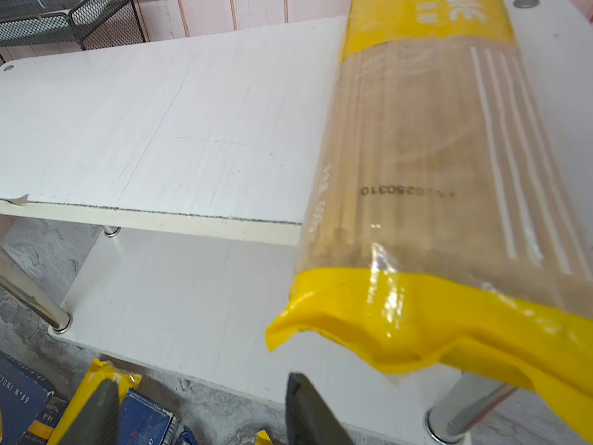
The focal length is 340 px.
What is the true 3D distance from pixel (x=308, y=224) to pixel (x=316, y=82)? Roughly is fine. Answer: 125 mm.
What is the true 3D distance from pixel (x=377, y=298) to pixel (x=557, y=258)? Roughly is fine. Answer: 44 mm.
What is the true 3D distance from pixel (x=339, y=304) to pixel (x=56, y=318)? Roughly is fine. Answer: 448 mm.
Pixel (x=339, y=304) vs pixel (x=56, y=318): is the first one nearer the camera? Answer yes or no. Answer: Yes.
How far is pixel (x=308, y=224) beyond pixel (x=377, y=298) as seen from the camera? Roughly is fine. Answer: 26 mm.
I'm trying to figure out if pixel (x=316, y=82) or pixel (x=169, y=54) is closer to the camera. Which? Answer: Pixel (x=316, y=82).
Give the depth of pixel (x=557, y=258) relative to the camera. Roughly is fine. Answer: 110 mm.
